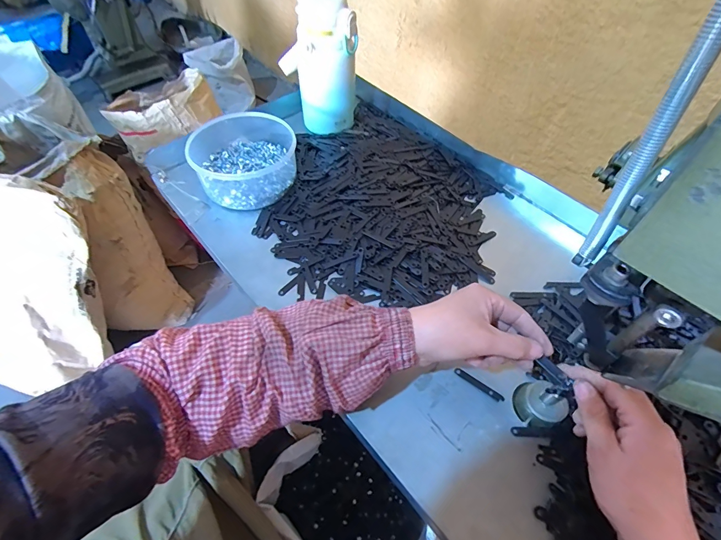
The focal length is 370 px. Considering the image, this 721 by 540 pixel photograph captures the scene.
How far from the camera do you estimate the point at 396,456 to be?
0.338m

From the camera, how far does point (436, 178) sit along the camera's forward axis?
0.556 meters

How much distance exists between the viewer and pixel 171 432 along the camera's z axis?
0.926ft

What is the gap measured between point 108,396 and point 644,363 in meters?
0.373

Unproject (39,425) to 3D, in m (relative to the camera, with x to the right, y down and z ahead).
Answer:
(-0.197, 0.096, 0.226)

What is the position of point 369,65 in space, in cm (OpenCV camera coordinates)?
(4.1, -97.7, 175.2)

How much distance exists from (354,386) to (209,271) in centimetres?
131.8

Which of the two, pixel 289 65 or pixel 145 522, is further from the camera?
pixel 289 65

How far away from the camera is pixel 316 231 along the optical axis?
1.622ft

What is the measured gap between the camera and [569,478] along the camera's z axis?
32.8 cm

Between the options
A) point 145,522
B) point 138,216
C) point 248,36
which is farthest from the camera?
point 248,36

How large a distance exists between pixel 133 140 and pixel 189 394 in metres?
1.138

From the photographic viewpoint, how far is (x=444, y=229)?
494mm

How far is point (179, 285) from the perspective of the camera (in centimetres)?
138.1

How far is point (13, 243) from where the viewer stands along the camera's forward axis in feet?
2.966

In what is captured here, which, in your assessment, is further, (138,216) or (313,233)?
(138,216)

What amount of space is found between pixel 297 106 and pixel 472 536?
66.4 cm

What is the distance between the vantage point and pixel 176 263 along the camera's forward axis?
1.456 meters

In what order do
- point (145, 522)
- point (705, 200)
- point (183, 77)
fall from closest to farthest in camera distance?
point (705, 200) < point (145, 522) < point (183, 77)

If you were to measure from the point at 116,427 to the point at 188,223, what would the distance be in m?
0.331

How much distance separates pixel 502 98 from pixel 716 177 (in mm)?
1325

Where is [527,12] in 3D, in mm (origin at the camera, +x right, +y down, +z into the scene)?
(487, -753, 1073)

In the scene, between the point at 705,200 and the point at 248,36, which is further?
the point at 248,36
